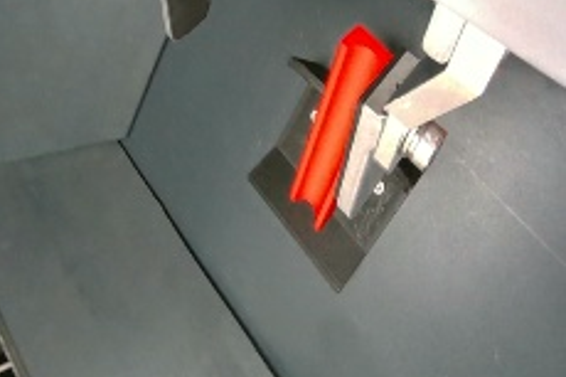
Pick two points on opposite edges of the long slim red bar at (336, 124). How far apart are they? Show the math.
Physical size ≈ 14.2 cm
Edge pixels: (308, 199), (371, 36)
Size in the image = √((371 − 308)² + (199 − 36)²) = 175 px
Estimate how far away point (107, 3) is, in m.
0.436
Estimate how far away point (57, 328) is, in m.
0.433
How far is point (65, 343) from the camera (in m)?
0.428
